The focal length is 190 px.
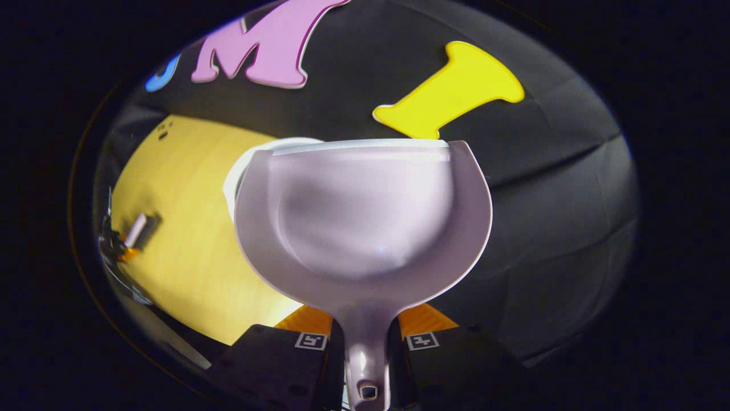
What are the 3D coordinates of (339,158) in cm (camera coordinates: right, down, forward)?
(-2.4, -5.3, 16.1)

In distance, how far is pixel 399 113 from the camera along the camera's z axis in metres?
0.337

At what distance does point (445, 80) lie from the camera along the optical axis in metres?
0.233

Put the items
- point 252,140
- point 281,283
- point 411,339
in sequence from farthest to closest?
point 252,140 > point 281,283 > point 411,339

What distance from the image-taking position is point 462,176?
15.1 cm

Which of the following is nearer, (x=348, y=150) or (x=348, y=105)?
(x=348, y=150)

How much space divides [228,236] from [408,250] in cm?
41.2

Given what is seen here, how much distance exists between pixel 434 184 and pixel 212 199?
500 mm

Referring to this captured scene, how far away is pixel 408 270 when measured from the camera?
145mm

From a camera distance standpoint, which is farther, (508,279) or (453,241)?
(508,279)

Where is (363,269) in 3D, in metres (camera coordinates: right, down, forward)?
(-0.003, 0.058, 0.150)

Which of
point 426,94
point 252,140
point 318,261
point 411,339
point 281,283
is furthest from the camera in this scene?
point 252,140

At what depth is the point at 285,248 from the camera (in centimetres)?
15.1

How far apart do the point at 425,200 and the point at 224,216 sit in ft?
1.470

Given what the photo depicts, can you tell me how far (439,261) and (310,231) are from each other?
0.116 meters

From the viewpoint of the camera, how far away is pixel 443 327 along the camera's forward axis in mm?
75

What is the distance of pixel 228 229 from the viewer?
345 mm

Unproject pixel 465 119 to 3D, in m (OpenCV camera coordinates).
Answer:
(0.215, -0.223, 0.309)

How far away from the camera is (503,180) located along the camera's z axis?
422mm

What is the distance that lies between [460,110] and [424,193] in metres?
0.290

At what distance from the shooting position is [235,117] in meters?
0.387

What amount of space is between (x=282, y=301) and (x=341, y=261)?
12.21 inches

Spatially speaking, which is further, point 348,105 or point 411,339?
point 348,105
